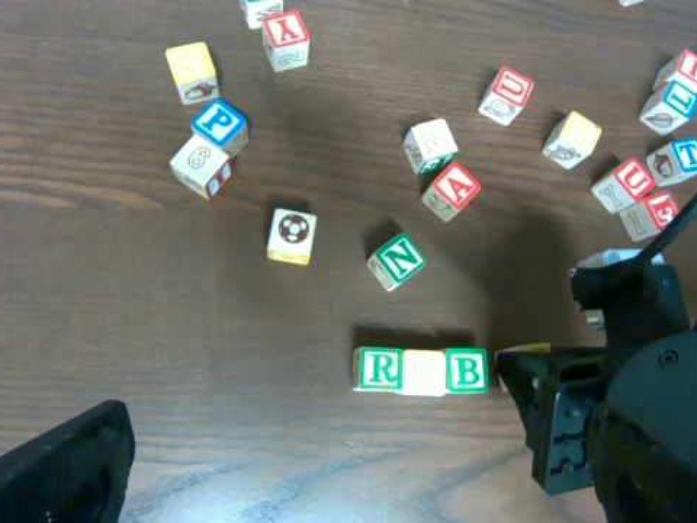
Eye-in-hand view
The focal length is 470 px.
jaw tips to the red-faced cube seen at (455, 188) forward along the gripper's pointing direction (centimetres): 27.5
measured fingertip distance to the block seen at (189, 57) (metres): 0.336
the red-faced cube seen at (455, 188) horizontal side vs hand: right
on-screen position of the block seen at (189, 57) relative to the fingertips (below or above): above
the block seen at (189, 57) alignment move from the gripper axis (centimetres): left: 12.3, up: 5.6
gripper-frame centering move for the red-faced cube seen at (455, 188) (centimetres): right: 7.5, down: 3.5
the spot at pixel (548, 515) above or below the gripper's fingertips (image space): below
